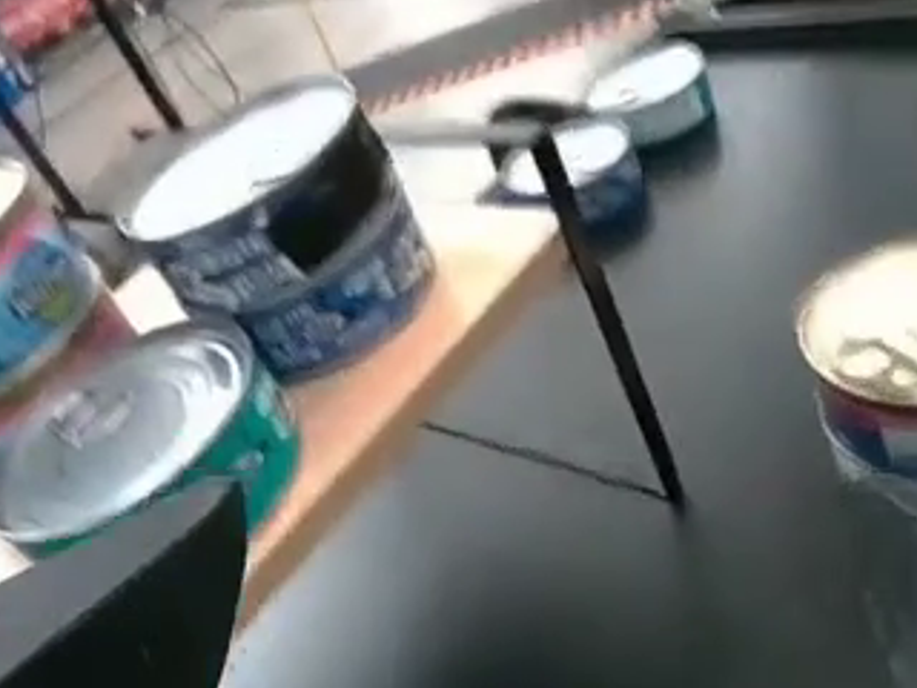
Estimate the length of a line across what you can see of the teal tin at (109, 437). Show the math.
Real size ≈ 8.6 cm
Endpoints: (7, 450), (291, 416)
Apparent size = √((291 - 7)² + (450 - 416)²) = 286 px
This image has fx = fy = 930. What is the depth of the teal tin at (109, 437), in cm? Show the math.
Depth = focal length · real size / apparent size = 930 · 8.6 / 286 = 28.0 cm
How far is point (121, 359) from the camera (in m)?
0.288
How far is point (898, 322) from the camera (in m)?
0.322
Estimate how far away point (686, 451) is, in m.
0.415
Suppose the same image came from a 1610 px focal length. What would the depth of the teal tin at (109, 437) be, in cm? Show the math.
Depth = focal length · real size / apparent size = 1610 · 8.6 / 286 = 48.4 cm
